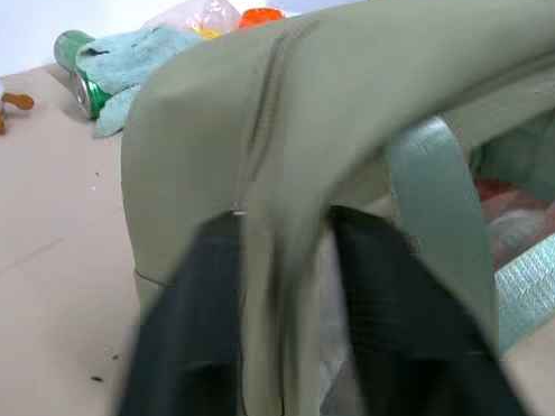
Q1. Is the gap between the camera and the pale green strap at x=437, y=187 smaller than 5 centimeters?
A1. no

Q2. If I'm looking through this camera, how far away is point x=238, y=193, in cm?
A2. Depth: 11.9 centimeters.

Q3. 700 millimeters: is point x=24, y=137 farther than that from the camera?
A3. no

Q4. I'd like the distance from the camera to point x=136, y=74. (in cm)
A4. Maybe 44.0 centimeters.

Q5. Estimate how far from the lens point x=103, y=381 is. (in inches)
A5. About 8.3 inches.

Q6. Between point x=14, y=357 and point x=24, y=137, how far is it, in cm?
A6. Close to 28.0 centimeters.

